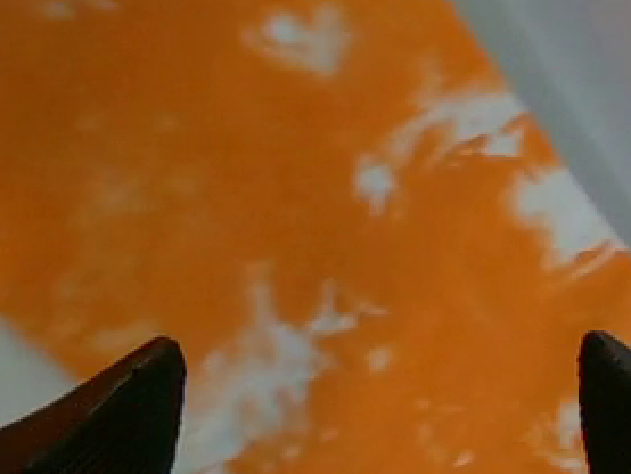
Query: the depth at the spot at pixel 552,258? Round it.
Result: 30cm
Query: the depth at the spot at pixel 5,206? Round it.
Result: 21cm
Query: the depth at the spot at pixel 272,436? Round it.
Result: 25cm
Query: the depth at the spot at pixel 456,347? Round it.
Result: 28cm
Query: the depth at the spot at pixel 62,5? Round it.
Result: 21cm
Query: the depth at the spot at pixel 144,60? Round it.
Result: 22cm
